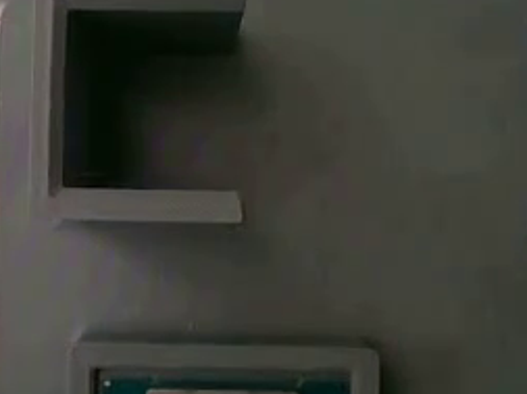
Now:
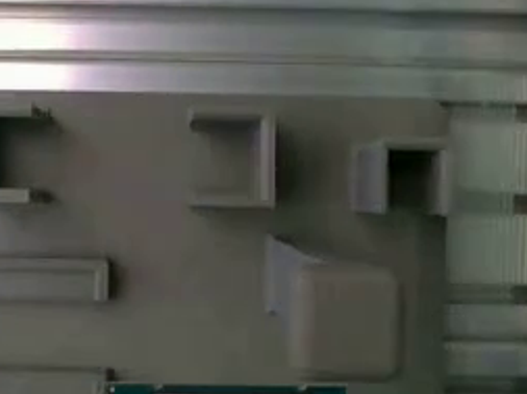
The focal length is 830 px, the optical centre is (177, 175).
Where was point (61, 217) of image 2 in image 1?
[256, 254]
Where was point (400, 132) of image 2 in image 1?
out of view
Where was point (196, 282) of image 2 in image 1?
out of view
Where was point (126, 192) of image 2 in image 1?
[397, 199]
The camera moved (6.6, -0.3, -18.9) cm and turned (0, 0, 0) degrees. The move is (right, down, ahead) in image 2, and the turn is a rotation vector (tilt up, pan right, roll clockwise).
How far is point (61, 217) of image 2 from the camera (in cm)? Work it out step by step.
In image 1: (256, 254)
Lens distortion: small
Without the rotation = (256, 254) rotated by (0, 0, 0) degrees = (256, 254)
Parallax in x = 256 - 61 = 195 px
Pixels from centre = 256 - 177 = 79 px
Depth = (focal length * move right - pixels from centre * move ahead) / parallax = (830 * 6.6 - 79 * (-18.9)) / 195 = (5478 - (-1493.1)) / 195 = 6971.1 / 195 = 35.7 cm
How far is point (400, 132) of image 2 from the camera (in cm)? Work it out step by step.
In image 1: out of view, so can't triangulate
Estimated depth ~ 35.6 cm
